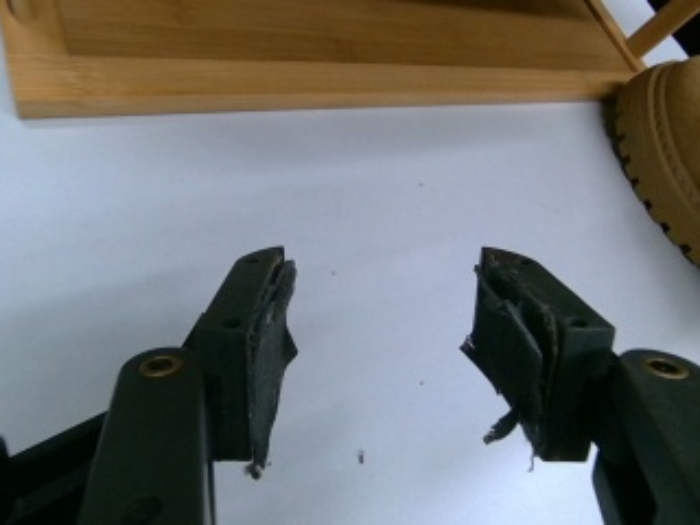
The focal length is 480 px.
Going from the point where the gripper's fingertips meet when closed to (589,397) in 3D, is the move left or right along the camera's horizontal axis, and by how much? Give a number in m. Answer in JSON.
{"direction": "right", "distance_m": 0.031}

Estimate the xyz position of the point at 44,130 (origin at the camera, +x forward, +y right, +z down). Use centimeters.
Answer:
(17.0, -11.1, -4.8)

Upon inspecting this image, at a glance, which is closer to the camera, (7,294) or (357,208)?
(7,294)

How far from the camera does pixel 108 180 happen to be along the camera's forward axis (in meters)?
0.173

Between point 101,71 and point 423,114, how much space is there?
0.163 meters

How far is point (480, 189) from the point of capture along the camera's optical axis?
26.3 cm

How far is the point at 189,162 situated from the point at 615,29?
41.0 centimetres

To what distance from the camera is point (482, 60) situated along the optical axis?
310 millimetres

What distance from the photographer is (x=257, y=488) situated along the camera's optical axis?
15.3 cm

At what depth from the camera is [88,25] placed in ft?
0.623

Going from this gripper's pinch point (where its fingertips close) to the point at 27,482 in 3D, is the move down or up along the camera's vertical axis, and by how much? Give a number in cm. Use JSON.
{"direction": "down", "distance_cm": 2.2}

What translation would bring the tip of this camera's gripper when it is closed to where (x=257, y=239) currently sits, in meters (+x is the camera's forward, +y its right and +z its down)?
(0.077, -0.045, -0.017)

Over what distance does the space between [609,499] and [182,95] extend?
19.1cm

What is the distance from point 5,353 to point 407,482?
0.461ft

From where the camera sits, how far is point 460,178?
0.259 m

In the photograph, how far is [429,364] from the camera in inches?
7.94

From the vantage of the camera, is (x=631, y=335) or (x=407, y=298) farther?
(x=631, y=335)

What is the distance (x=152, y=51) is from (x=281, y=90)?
0.056m

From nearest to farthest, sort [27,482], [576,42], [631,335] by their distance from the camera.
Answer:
[27,482] < [631,335] < [576,42]

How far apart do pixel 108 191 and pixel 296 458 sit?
0.117 meters

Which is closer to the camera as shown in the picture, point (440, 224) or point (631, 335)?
point (440, 224)

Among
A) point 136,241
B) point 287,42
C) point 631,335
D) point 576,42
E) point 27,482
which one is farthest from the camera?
point 576,42

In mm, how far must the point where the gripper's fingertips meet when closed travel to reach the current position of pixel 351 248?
96

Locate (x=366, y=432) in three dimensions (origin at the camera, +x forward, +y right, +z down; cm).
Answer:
(17.7, 0.6, 6.3)

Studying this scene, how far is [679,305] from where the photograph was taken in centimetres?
30.1

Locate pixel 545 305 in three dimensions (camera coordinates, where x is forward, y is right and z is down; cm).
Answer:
(8.2, 3.4, 0.7)

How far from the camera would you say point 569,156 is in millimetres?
317
